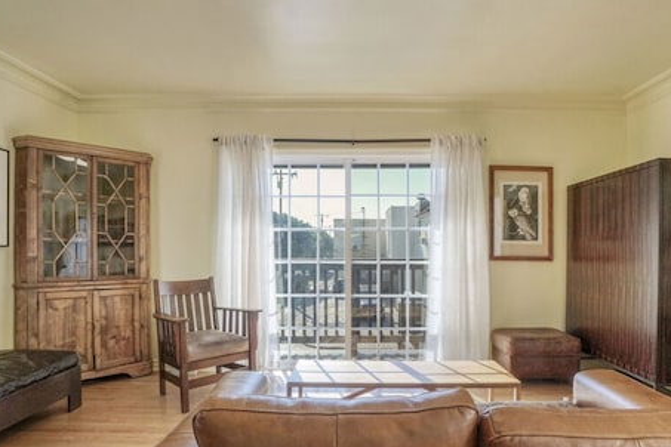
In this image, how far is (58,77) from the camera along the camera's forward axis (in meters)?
3.74

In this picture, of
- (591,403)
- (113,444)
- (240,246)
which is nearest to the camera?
(591,403)

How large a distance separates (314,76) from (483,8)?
4.71ft

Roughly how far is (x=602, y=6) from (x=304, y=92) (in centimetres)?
228

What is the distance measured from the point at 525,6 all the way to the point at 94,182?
336cm

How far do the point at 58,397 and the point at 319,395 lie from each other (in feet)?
5.59

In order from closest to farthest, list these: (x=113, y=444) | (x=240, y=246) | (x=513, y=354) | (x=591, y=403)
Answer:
(x=591, y=403) < (x=113, y=444) < (x=513, y=354) < (x=240, y=246)

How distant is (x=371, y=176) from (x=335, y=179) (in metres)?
0.33

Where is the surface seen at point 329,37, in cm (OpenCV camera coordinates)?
(-3, -118, 287)

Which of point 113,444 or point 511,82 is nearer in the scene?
point 113,444

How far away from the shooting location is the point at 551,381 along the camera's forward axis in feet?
11.3

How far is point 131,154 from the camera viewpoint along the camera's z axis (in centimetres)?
381

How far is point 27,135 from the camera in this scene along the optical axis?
11.5ft

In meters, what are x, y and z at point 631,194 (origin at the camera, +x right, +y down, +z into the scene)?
(2.02, -0.19, 2.81)

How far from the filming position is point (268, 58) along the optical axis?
3200 millimetres

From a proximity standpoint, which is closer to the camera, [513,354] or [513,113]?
[513,354]

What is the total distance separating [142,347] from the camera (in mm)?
3776

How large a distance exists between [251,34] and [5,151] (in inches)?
80.9

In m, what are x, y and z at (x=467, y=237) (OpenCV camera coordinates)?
(1.18, 0.13, 3.74)

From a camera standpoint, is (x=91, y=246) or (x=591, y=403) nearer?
(x=591, y=403)

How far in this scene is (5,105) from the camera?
342cm

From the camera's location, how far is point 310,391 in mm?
3033

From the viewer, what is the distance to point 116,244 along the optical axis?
3.75 m
